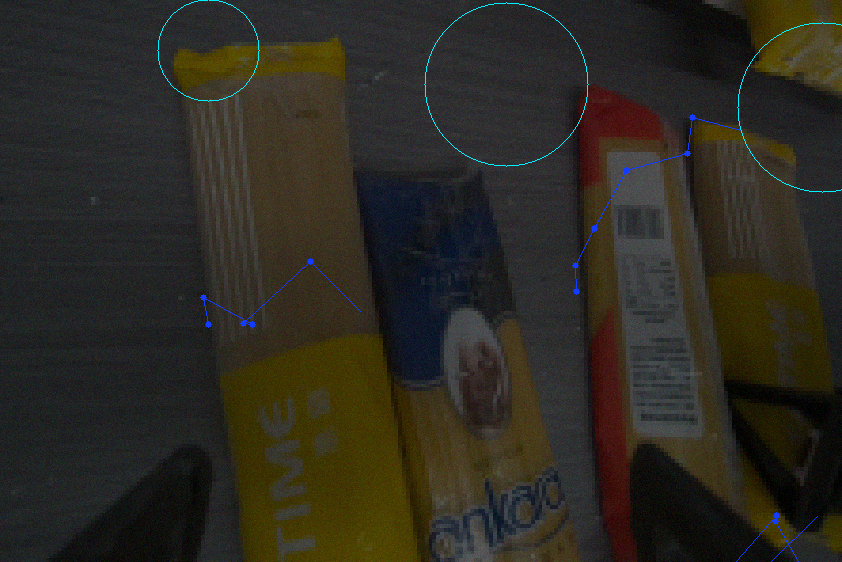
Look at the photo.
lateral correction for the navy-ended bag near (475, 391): right
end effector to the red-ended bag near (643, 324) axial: 139 mm
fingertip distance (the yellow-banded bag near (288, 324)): 99 mm
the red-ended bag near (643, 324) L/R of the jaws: right
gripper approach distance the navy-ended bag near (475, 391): 88 mm
